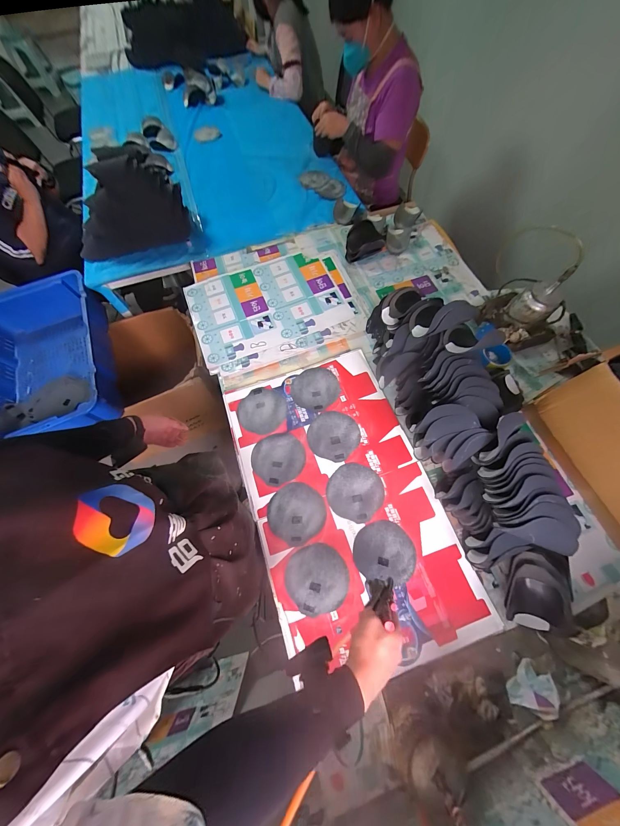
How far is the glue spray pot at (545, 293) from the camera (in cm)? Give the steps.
Endpoints: (504, 308), (574, 272)
True size ≈ 23.1 cm
Apparent size = √((574 − 504)² + (308 − 272)²) = 79 px
Focal length ≈ 270 px
Distance from the camera = focal length × true size ÷ apparent size = 270 × 23.1 ÷ 79 = 78.9 cm
